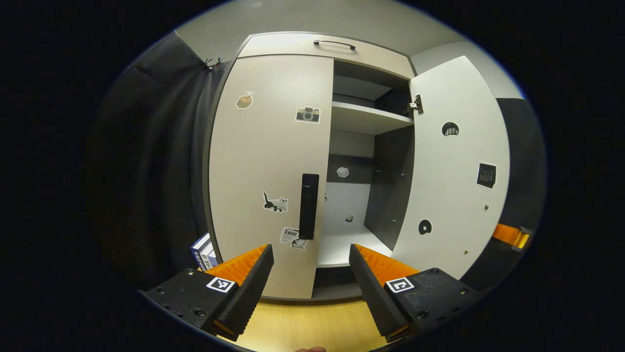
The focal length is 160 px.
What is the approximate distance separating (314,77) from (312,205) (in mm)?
300

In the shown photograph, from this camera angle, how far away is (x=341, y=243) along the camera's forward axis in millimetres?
482

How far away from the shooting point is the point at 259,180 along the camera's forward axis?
29.5 cm

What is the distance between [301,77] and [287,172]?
0.238 metres

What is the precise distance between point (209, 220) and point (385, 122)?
1.790ft

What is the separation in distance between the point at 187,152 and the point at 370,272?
908 mm

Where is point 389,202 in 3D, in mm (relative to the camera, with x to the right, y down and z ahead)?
(258, 93, 472)

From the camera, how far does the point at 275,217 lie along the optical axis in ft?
1.012

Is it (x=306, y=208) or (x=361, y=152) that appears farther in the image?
(x=361, y=152)

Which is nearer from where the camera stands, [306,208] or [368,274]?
[368,274]

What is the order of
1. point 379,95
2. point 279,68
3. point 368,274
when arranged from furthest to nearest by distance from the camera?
point 379,95
point 279,68
point 368,274

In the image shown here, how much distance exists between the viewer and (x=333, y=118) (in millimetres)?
416

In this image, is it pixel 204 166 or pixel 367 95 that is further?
pixel 367 95

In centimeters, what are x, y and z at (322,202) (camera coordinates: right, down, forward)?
(1.9, 5.3, 29.3)

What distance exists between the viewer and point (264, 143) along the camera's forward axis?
287mm

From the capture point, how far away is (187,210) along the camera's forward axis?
2.032ft

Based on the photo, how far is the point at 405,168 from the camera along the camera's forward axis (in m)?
0.399

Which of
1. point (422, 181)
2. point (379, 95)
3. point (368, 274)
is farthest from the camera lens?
point (379, 95)

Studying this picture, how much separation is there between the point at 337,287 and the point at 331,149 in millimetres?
599

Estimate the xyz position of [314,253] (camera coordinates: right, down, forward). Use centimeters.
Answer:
(0.5, 20.3, 33.0)

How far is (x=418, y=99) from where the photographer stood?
29.9cm

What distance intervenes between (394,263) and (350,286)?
51.0 centimetres

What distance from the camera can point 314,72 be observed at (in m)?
0.271
